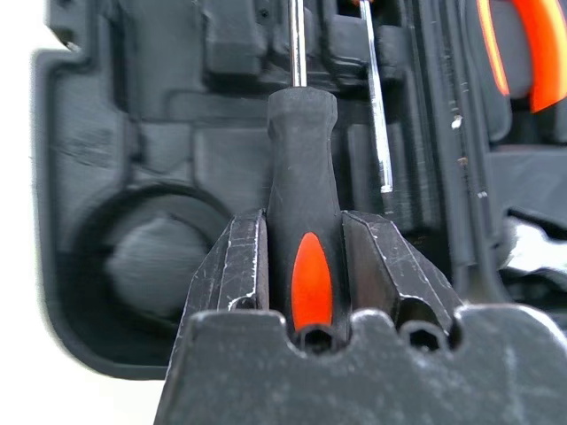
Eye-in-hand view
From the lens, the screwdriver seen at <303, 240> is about 0.09m away.
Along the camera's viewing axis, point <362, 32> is 0.13m out.
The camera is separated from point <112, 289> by 0.11m.
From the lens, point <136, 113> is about 0.12m away.
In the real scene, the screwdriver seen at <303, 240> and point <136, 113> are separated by 0.08m, point to point.
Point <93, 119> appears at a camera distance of 0.11m.
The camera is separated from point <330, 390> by 0.04m.
